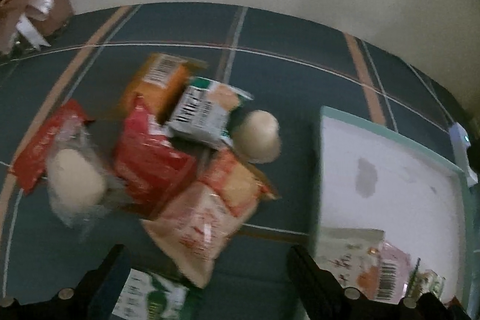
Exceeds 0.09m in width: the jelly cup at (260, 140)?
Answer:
No
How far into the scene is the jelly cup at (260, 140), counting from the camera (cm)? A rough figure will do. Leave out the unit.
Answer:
19
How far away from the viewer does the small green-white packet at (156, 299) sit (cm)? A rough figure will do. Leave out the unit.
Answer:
15
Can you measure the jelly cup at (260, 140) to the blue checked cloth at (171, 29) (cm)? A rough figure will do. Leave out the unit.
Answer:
24
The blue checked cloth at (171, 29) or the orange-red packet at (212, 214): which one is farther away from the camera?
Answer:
blue checked cloth
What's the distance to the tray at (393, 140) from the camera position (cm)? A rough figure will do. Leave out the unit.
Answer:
19
